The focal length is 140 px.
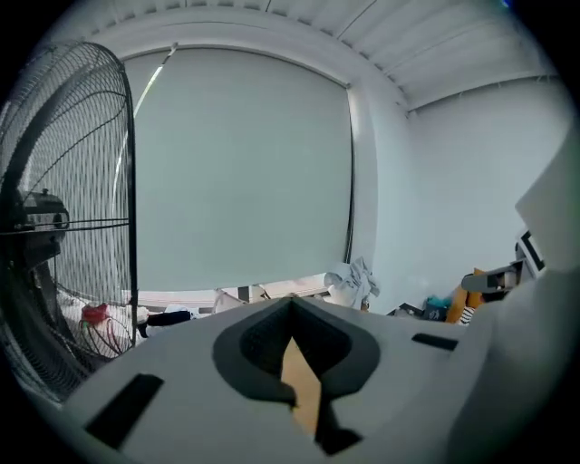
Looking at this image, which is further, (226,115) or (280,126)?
(280,126)

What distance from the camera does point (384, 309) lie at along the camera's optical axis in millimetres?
1136

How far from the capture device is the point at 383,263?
1006 millimetres

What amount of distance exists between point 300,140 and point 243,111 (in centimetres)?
44.5

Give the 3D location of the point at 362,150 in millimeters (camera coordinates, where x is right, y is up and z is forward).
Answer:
(642, 704, 1025)

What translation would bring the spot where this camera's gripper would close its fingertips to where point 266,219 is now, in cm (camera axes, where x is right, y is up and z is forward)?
(-15.0, 12.0, 73.9)

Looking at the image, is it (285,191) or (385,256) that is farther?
(385,256)

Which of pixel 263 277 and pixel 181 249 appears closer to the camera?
pixel 181 249

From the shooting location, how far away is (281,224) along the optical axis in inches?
35.27

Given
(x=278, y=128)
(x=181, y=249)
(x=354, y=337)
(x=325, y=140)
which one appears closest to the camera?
(x=354, y=337)

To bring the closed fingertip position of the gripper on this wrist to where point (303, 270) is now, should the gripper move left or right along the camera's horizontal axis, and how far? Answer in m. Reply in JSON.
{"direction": "right", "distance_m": 0.096}

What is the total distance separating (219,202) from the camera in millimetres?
720

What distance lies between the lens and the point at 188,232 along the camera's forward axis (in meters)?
0.656

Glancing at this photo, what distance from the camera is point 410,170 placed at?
114.7 centimetres

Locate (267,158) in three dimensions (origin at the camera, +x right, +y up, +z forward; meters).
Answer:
(-0.139, 0.466, 0.813)

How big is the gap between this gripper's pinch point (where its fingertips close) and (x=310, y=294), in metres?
1.136

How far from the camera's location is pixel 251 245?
0.819 meters

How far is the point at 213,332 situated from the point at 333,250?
115.2 centimetres

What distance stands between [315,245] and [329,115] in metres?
1.168

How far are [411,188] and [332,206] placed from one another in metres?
1.027

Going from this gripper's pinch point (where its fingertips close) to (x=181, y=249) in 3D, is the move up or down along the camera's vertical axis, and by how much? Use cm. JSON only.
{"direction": "down", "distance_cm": 5.6}

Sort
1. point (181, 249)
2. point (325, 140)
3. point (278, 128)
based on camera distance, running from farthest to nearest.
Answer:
point (325, 140) → point (278, 128) → point (181, 249)

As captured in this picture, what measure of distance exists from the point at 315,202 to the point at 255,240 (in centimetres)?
52.2

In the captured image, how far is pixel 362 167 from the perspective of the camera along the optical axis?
1043mm

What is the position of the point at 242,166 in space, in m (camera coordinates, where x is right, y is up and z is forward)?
(-0.283, 0.386, 0.753)

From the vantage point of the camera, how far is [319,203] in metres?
1.014

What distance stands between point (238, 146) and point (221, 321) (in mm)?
913
